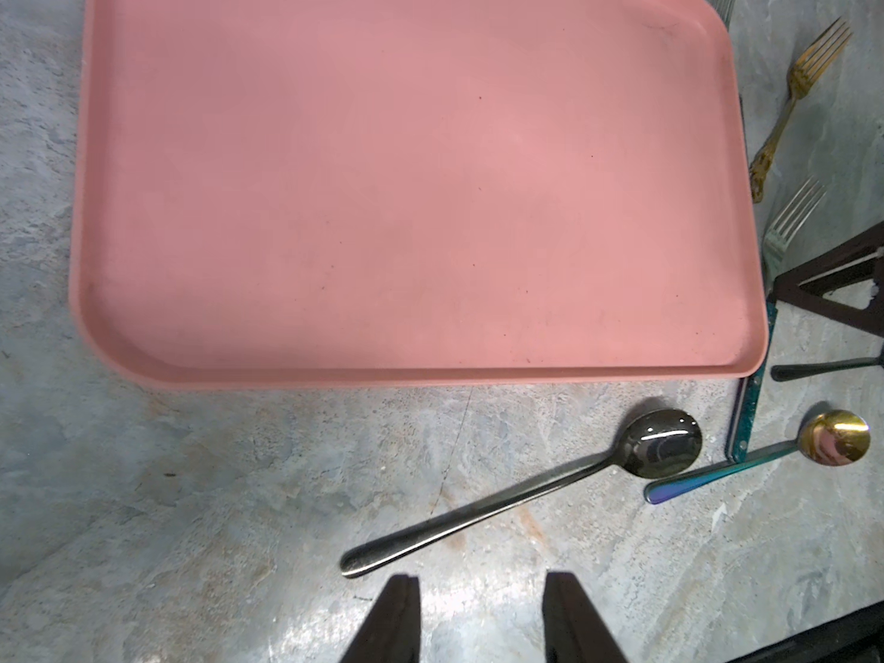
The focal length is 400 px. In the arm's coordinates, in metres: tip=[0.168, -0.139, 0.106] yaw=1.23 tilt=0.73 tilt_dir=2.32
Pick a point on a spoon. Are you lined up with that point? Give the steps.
Spoon: pixel (506, 504)
Where the gripper would land if lowered vertically: (402, 511)
Error right in the image ≈ 0.052 m
Error up in the image ≈ 0.000 m
Image right, in the arm's axes = (cos(yaw), sin(yaw)) = (cos(1.23), sin(1.23)) = (0.334, 0.942)
Image up, in the arm's axes = (-sin(yaw), cos(yaw)) = (-0.942, 0.334)
Move = error right × image right + error up × image up = 0.052 × (0.334, 0.942) + 0.000 × (-0.942, 0.334) = (0.017, 0.049) m
Goal = tip + move = (0.168, -0.139) + (0.017, 0.049) = (0.185, -0.090) m
Length of the move = √(0.017² + 0.049²) = 0.052 m
Lined up (within 0.02 m)? 0.052 ≥ 0.02, so no
